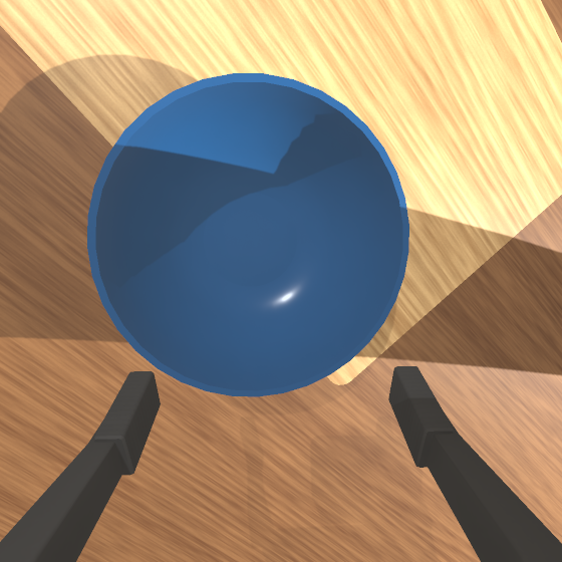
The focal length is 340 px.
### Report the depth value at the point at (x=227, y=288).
About 19.1 centimetres.

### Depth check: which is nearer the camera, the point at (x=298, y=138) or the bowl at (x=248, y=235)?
The point at (x=298, y=138).

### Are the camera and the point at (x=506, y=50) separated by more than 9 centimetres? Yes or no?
Yes.

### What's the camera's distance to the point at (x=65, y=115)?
About 16.7 centimetres.

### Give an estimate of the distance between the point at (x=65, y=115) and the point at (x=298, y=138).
About 11.5 centimetres.

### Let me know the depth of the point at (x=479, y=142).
About 20.4 centimetres.

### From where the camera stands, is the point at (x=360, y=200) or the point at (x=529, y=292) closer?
The point at (x=360, y=200).

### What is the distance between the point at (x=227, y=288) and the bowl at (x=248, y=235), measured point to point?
About 3.2 centimetres.

